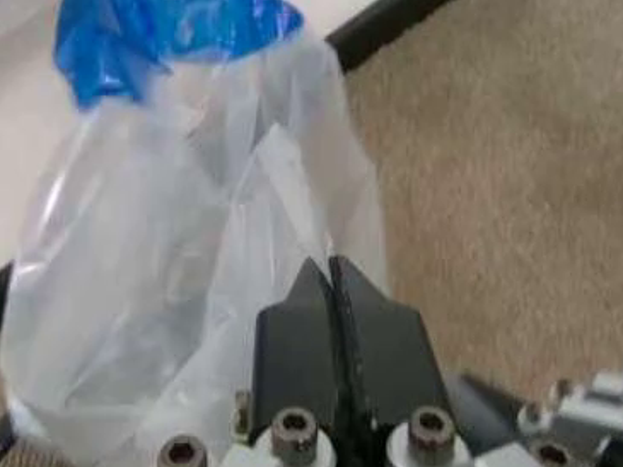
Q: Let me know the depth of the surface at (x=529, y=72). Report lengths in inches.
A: 23.1 in.
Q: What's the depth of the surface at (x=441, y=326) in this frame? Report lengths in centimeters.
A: 49.6 cm.
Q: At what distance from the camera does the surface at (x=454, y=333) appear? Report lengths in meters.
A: 0.493 m.
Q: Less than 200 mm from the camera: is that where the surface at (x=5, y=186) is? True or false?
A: False.
